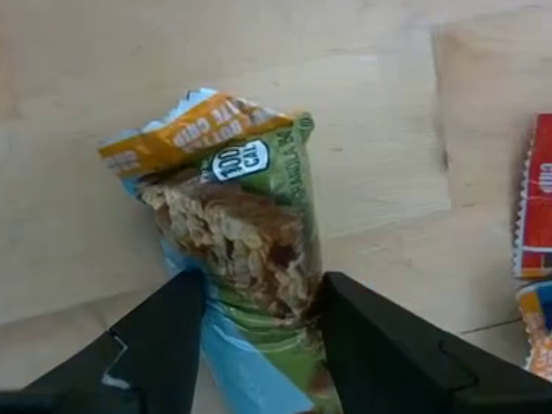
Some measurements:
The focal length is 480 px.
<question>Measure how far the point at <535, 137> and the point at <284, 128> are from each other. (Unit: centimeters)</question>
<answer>6.5 cm</answer>
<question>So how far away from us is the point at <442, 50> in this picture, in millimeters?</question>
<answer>115 mm</answer>
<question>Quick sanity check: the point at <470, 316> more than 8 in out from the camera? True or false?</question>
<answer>false</answer>
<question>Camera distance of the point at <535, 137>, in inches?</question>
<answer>4.8 in</answer>
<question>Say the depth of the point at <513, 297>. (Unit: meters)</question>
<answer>0.133 m</answer>
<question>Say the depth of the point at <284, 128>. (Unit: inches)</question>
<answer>3.8 in</answer>
